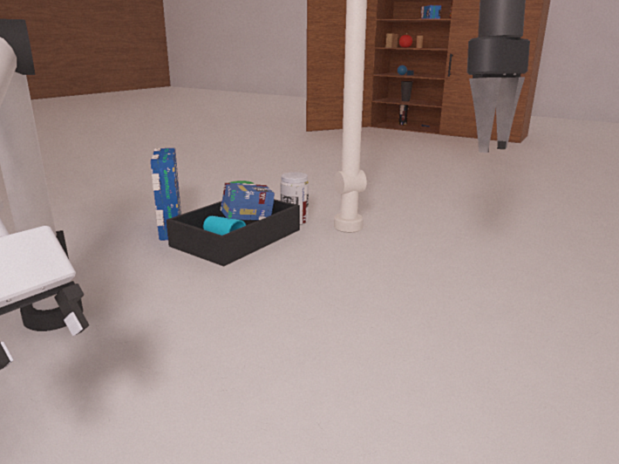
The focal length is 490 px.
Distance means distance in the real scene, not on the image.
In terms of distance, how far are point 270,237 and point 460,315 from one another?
53.7 cm

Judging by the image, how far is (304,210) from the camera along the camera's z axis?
142.5cm

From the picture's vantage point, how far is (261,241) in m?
1.273

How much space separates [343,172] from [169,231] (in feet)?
1.598

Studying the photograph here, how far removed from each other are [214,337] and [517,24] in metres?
0.734

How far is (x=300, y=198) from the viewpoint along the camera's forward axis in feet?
4.601

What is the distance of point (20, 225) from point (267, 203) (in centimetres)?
59.8

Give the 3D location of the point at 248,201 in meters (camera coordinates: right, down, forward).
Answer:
(-0.160, -0.078, 1.278)

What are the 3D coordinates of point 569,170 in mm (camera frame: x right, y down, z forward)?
(1105, -261, 2078)

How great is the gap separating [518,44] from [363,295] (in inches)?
21.93

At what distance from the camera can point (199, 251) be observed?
121.5 cm

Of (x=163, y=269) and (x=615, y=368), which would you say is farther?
(x=163, y=269)

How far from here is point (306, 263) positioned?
3.920ft

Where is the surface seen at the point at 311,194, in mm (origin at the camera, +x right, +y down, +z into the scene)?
(7, -129, 1718)

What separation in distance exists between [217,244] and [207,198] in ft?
1.770

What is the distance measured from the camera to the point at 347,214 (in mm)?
1384

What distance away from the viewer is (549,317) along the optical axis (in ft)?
3.195

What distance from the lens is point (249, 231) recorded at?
4.018ft

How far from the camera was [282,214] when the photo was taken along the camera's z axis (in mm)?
1320
